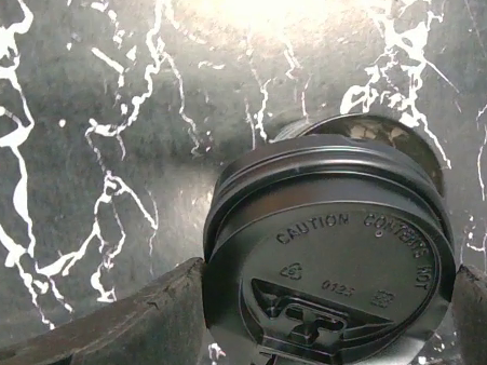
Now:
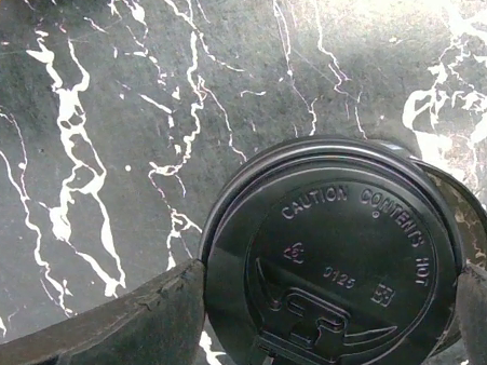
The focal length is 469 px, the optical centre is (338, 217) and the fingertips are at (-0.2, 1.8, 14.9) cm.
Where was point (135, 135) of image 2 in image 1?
[77, 89]
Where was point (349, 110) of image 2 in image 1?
[296, 94]
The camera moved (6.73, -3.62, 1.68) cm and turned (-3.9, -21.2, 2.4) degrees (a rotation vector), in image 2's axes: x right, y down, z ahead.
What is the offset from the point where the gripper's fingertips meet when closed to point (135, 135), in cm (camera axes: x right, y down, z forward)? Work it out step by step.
Same point in image 1: (77, 89)
Lens distortion: small
With the camera's turn undone = (77, 89) rotated by (3.9, 21.2, -2.4) degrees = (265, 78)
Shift in x = 265 - 135 = 130 px
Pixels from centre = 265 - 338 = -73 px
Depth = (focal length * move right - pixels from centre * move ahead) / shift = (469 * 6.73 - (-73) * 1.68) / 130 = (3156.37 - (-122.64)) / 130 = 3279.01 / 130 = 25.2 cm
Right of the camera = (x - centre x) * depth / focal length = (135 - 338) * 25.2 / 469 = -10.9 cm
Down from the camera = (y - centre y) * depth / focal length = (135 - 217) * 25.2 / 469 = -4.4 cm
Offset = (right, down, depth) - fingertips = (-10.9, -4.4, 25.2) - (-0.2, 1.8, 14.9) = (-10.7, -6.2, 10.3) cm
Would the fingertips close on that exact spot? no
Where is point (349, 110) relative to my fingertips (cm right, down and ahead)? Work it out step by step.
Same point in image 1: (296, 94)
Lens distortion: small
With the camera's turn undone = (296, 94) rotated by (3.9, 21.2, -2.4) degrees = (468, 52)
Shift in x = 468 - 349 = 119 px
Pixels from centre = 468 - 338 = 130 px
Depth = (focal length * move right - pixels from centre * move ahead) / shift = (469 * 6.73 - 130 * 1.68) / 119 = (3156.37 - 218.4) / 119 = 2937.97 / 119 = 24.7 cm
Right of the camera = (x - centre x) * depth / focal length = (349 - 338) * 24.7 / 469 = 0.6 cm
Down from the camera = (y - centre y) * depth / focal length = (110 - 217) * 24.7 / 469 = -5.6 cm
Offset = (right, down, depth) - fingertips = (0.6, -5.6, 24.7) - (-0.2, 1.8, 14.9) = (0.8, -7.4, 9.8) cm
Would the fingertips close on that exact spot? no
